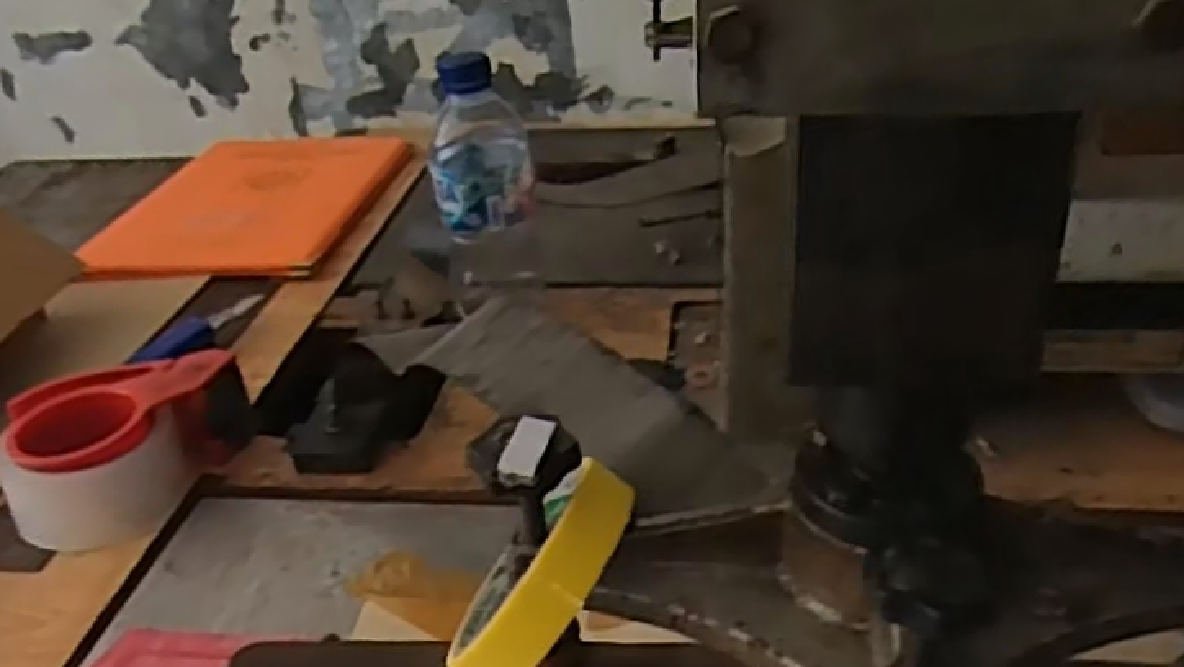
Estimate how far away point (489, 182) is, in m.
0.669
